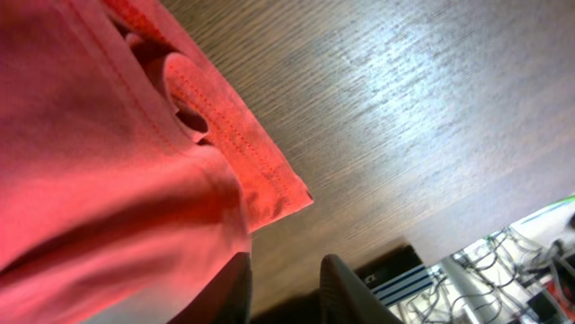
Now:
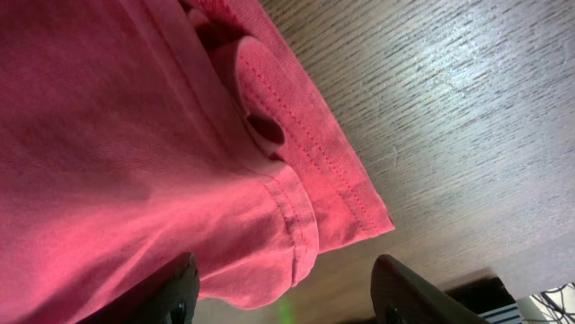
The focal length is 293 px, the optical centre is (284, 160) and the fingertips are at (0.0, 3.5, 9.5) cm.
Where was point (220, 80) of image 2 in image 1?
[153, 85]
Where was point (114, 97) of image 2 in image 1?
[68, 100]
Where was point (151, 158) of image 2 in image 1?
[101, 147]
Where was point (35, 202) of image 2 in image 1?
out of view
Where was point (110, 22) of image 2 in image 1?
[65, 46]
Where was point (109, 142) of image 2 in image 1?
[65, 135]
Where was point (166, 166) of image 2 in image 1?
[114, 153]
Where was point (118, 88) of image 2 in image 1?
[71, 94]
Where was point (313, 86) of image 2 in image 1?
[231, 89]
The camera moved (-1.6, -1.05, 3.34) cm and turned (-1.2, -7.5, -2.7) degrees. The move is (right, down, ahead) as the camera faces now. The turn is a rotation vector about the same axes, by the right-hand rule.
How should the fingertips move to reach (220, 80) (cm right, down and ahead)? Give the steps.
In image 1: (153, 85)
Lens distortion: small, but the shift is too small to rely on once the turn is undone
Estimated depth: about 9.7 cm
Right of the camera = (x - centre x) * depth / focal length = (220 - 284) * 9.7 / 293 = -2.1 cm
Down from the camera = (y - centre y) * depth / focal length = (80 - 160) * 9.7 / 293 = -2.6 cm
Offset = (right, down, depth) - fingertips = (-2.1, -2.6, 9.7) - (0.0, 3.5, 9.5) = (-2.1, -6.1, 0.2) cm
Between the fingers? no
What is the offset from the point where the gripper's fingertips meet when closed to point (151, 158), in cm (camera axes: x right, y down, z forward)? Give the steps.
In image 1: (101, 147)
Lens distortion: small
With the camera's turn undone = (101, 147) rotated by (1.2, 7.5, 2.7) degrees = (151, 135)
Disparity in y = 135 - 158 = -23 px
Pixels from centre = 135 - 160 = -25 px
Depth = (focal length * move down - pixels from centre * move ahead) / disparity = (293 * (-1.05) - (-25) * 3.34) / (-23) = (-307.65 - (-83.5)) / (-23) = -224.15 / (-23) = 9.7 cm
Right of the camera = (x - centre x) * depth / focal length = (151 - 284) * 9.7 / 293 = -4.4 cm
Down from the camera = (y - centre y) * depth / focal length = (158 - 160) * 9.7 / 293 = -0.1 cm
Offset = (right, down, depth) - fingertips = (-4.4, -0.1, 9.7) - (0.0, 3.5, 9.5) = (-4.4, -3.6, 0.2) cm
Between the fingers? no
